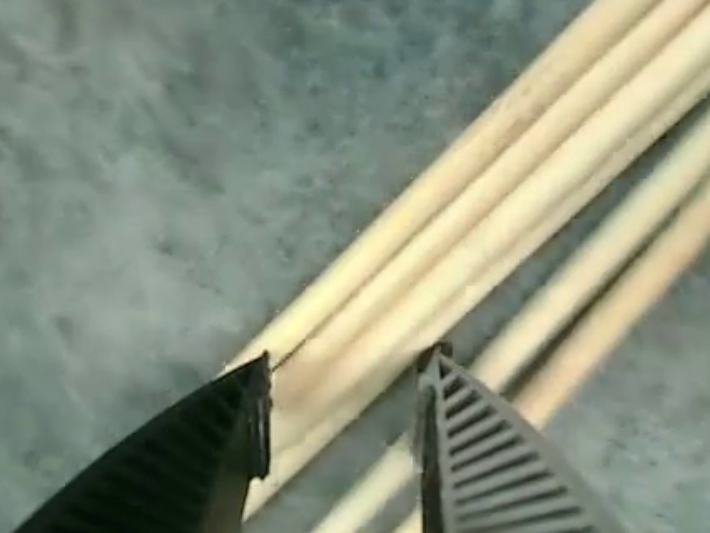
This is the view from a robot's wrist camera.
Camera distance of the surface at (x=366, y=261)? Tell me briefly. Roughly 4.5in.
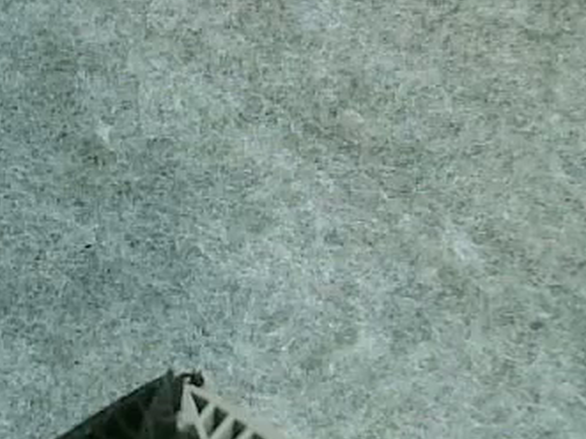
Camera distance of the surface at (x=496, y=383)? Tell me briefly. Roughly 7.1in.
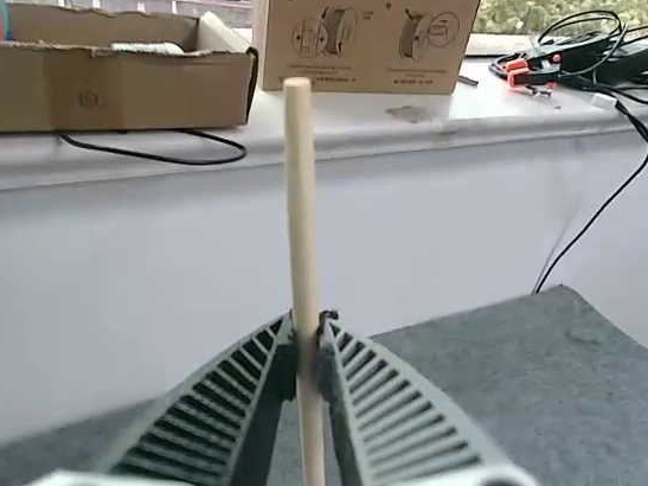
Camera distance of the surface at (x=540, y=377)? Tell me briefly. Roughly 22.6in.
